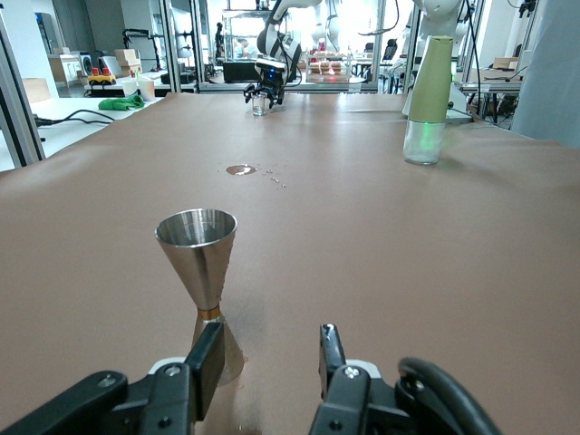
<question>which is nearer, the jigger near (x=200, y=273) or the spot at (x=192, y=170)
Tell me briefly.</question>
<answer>Looks like the jigger near (x=200, y=273).</answer>
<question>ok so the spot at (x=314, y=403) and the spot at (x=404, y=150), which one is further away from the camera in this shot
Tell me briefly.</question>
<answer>Farther: the spot at (x=404, y=150)</answer>
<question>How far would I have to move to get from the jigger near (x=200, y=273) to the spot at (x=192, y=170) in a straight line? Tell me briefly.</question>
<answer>Roughly 50.6 cm in a straight line.</answer>
